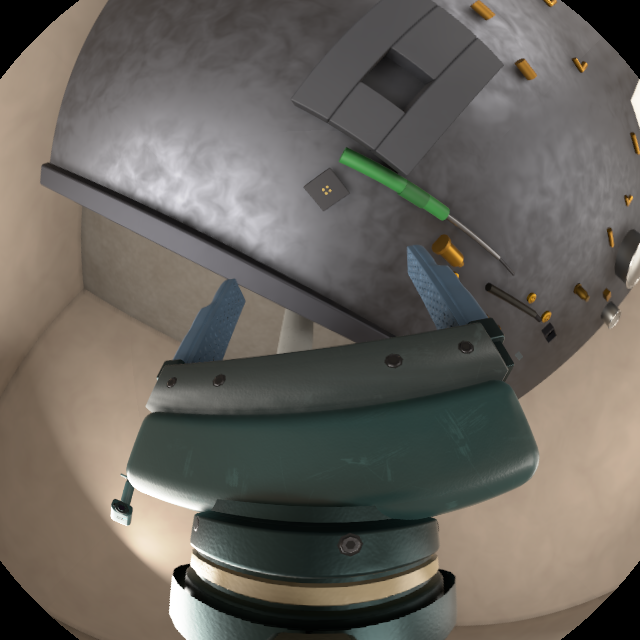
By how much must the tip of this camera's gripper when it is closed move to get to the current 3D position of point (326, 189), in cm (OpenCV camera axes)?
(1.3, -24.1, 29.9)

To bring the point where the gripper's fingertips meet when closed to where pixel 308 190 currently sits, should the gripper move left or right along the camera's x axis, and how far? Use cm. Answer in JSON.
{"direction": "left", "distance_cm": 2.4}

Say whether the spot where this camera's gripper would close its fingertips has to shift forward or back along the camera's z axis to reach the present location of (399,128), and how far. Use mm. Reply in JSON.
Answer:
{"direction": "forward", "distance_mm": 170}

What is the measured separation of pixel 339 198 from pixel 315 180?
6.3 cm

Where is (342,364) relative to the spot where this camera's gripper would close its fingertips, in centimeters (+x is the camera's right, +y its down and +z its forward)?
(0.6, 4.1, -8.7)

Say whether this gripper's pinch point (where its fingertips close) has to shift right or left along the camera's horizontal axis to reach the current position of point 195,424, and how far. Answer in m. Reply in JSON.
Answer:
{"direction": "left", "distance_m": 0.034}

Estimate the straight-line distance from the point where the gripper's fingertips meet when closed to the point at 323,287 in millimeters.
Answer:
478

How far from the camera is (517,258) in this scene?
0.532 m

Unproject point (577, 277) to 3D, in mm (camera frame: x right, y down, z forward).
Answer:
(1001, -165, 540)

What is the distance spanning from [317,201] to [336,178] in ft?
0.211

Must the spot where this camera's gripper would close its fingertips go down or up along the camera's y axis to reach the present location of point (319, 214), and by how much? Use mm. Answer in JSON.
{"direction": "up", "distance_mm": 204}

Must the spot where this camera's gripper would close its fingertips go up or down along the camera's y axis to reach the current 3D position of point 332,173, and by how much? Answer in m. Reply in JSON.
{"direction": "up", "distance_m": 0.267}

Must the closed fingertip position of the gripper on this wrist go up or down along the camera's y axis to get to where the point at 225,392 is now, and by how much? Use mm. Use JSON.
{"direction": "down", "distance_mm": 50}

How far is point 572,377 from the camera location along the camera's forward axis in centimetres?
113.6

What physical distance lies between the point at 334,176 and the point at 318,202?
66 mm

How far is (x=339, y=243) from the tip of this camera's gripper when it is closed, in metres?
0.424

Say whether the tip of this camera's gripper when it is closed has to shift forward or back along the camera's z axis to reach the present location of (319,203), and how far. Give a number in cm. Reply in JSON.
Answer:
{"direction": "forward", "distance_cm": 32.0}

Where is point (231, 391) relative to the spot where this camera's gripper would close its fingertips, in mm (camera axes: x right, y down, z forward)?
(-25, 49, -87)

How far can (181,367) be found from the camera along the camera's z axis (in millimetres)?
75

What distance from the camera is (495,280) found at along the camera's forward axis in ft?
1.926
